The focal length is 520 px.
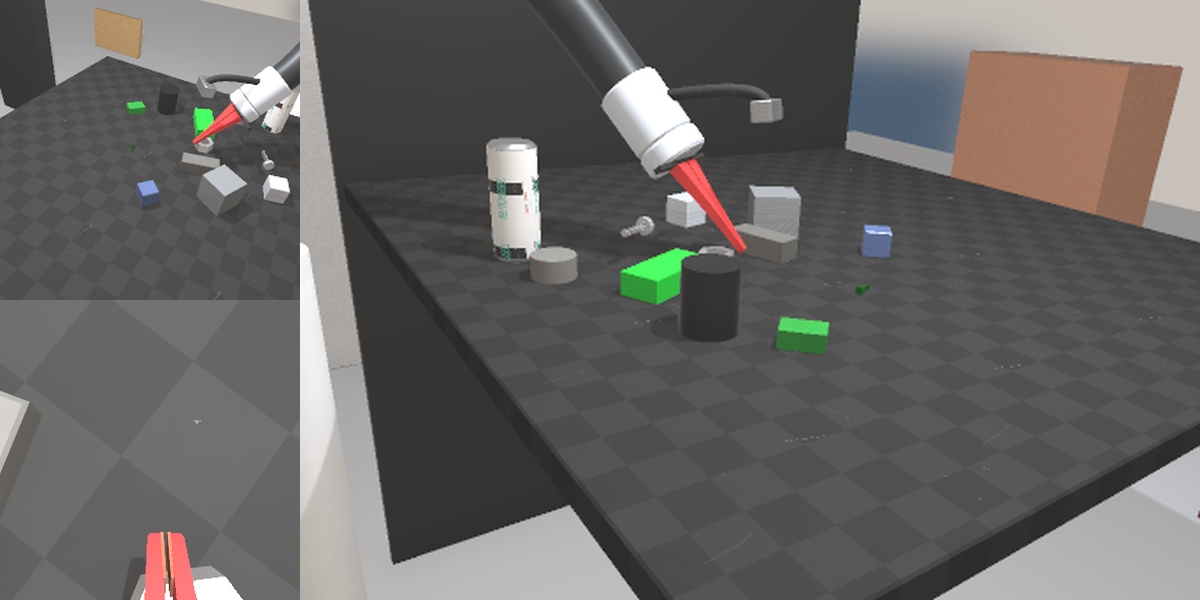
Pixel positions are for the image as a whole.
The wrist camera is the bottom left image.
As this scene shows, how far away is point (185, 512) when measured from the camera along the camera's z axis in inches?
6.65

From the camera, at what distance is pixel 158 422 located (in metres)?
0.170

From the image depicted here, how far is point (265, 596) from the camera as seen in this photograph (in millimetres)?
169

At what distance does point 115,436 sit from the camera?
16.9cm

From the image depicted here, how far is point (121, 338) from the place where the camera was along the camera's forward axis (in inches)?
6.74

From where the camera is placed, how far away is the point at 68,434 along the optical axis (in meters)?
0.167

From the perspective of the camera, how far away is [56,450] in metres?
0.167
